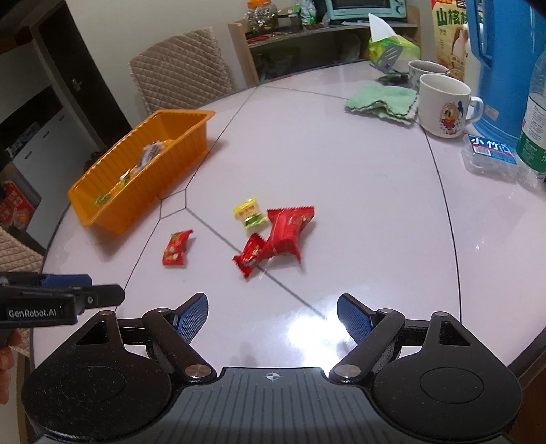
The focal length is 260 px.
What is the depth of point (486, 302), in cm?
17.3
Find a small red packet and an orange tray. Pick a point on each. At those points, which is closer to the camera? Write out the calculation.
Small red packet: at (173, 256), depth ≈ 28.2 cm
Orange tray: at (183, 156), depth ≈ 38.3 cm
Compare the depths: 28.2 < 38.3
Closer: small red packet
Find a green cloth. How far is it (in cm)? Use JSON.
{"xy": [387, 102], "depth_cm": 34.9}
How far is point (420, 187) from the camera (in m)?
0.270
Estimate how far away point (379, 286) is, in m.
0.218
